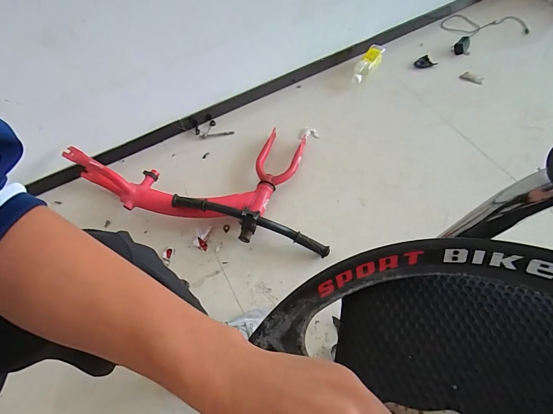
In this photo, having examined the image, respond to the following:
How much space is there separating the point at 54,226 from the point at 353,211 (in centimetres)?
72.9

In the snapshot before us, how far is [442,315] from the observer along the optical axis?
29.4 cm

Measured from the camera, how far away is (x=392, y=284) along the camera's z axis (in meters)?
0.318

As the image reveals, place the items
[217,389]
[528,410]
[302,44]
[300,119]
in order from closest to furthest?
[217,389], [528,410], [300,119], [302,44]

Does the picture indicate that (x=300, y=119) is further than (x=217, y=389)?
Yes

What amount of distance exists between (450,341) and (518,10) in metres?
1.461

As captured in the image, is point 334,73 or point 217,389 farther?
point 334,73

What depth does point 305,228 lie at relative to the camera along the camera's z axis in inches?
33.72

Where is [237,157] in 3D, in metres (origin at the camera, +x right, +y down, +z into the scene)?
(-0.121, -0.152, 1.005)

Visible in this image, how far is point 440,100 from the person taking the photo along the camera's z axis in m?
1.041

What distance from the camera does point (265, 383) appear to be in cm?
19.2

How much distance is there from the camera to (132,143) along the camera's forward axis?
39.28 inches

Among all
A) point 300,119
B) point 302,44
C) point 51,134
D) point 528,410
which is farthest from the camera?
point 302,44

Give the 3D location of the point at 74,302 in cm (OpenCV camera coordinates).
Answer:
(-13.2, 6.3, 21.4)

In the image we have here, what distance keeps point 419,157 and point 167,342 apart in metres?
0.916

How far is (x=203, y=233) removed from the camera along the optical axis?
86.8 cm

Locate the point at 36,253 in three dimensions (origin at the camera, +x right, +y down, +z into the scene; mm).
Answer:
(-165, 32, 226)

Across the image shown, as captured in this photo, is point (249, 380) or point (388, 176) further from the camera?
point (388, 176)

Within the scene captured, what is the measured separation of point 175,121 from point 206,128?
0.336ft

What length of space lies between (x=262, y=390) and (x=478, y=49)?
4.526 feet

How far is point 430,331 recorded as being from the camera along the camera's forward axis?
292mm

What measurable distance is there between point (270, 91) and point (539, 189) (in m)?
0.992

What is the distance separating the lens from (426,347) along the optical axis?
11.31 inches
